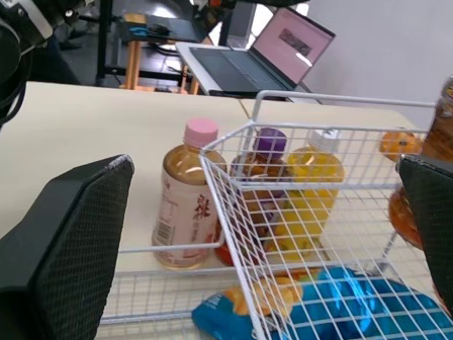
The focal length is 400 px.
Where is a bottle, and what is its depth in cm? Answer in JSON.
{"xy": [188, 219], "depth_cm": 36.8}
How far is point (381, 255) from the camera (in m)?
0.47
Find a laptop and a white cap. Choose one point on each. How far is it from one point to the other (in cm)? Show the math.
Laptop: at (293, 41), depth: about 119.5 cm
White cap: at (325, 141), depth: about 38.5 cm
Offset across the image: about 29.0 cm
Depth offset = 119.5 - 38.5 = 81.0 cm
Total distance = sqrt(offset across the image^2 + depth offset^2) = sqrt(29.0^2 + 81.0^2) = 86.0 cm
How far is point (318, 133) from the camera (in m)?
0.39
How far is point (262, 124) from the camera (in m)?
0.27
